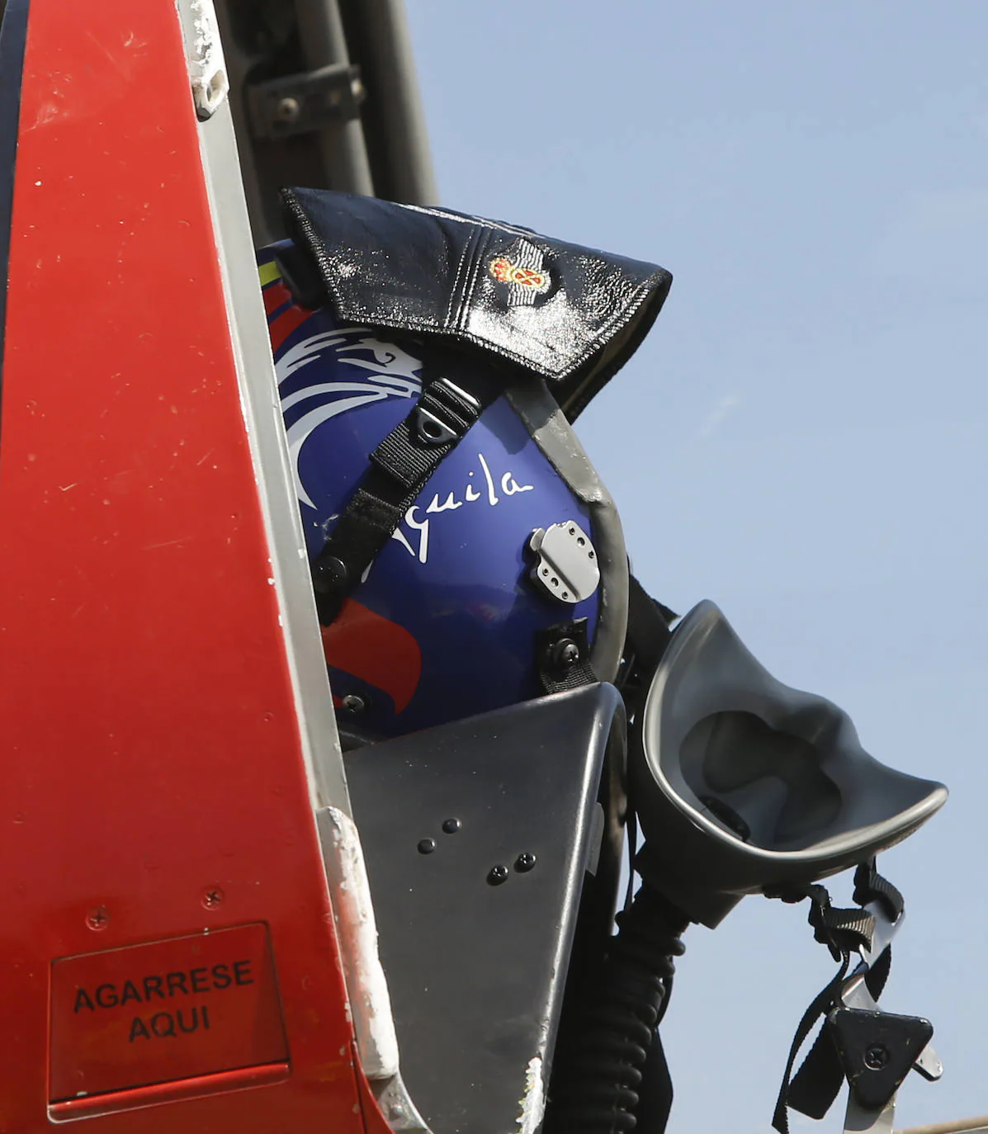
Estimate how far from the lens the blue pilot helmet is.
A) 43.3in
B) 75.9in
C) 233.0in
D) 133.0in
A
